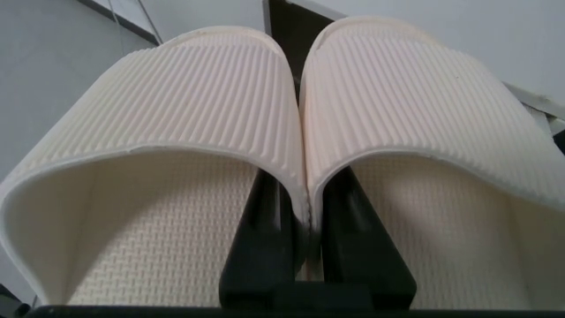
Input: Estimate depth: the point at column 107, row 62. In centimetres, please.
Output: Close to 151 cm.
